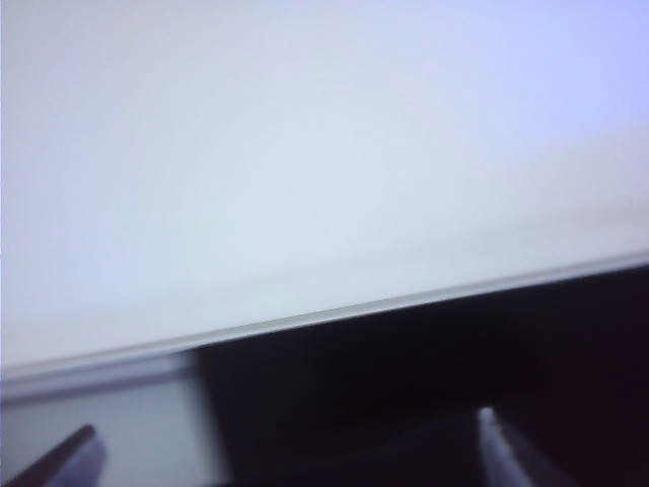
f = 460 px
How far off is point (392,403) from whoever took this picture? Use a full sentence. The scene depth at point (392,403) is 18.0 inches.
camera to point (412,321) distance pls
Use a full sentence. Measured from the camera, point (412,321) is 17.9 inches away.
What's the distance from my viewpoint to point (503,439)? Use a full sentence. The camera is separated from point (503,439) by 3.4 inches.
Measure point (412,321) to point (520,419), straight line. Use a full sentence. distance from point (412,321) to point (520,419) is roughly 5.6 inches
Give the depth of point (322,450) relative to the camera. Use a full sentence. In camera coordinates, point (322,450) has a depth of 18.0 inches.
Work out how far point (503,439) is from point (322,450). Use a full sentence. As the crow flies, point (503,439) to point (322,450) is 16.1 inches.
